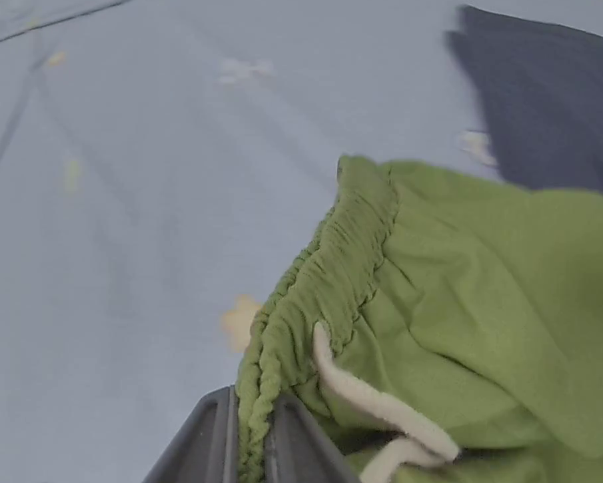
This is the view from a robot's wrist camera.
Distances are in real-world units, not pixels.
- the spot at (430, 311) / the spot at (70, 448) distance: 0.254 metres
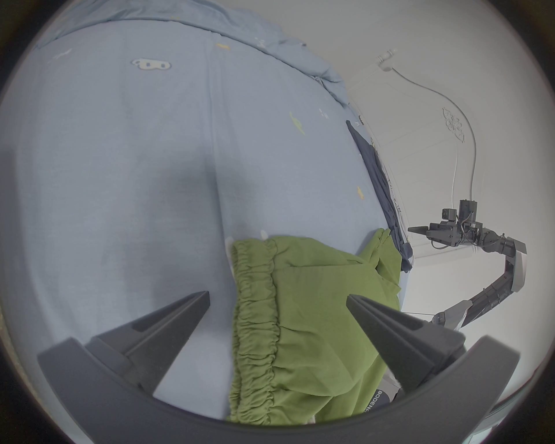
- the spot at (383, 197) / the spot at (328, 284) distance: 0.543 metres
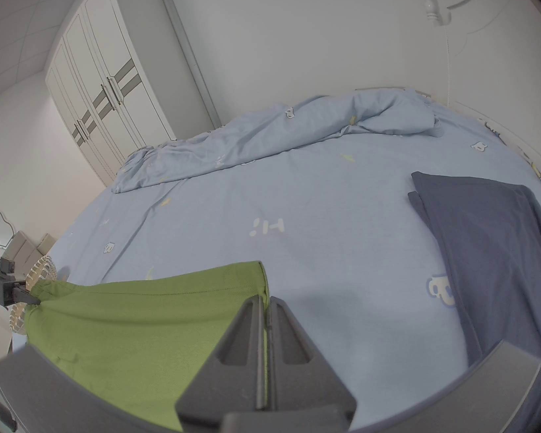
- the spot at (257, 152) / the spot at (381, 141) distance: 0.303 metres
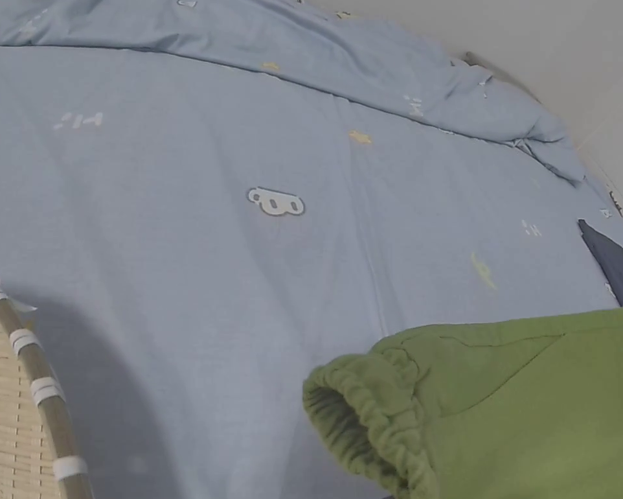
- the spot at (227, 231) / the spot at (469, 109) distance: 0.551 metres
